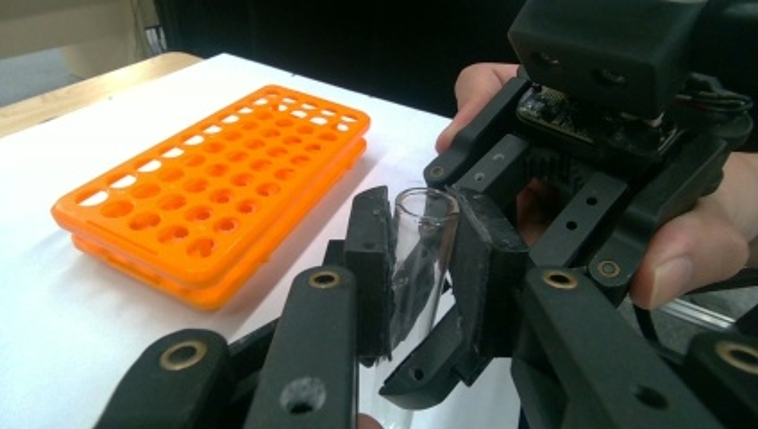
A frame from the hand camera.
If this photo were flipped left-to-right, on which side would the orange rack at [185, 217] appear, left or right?
A. right B. left
A.
Suppose someone pokes the orange rack at [185, 217] so it slides left in the picture; does it go away from the centre or toward the centre of the frame?
A. away from the centre B. toward the centre
A.
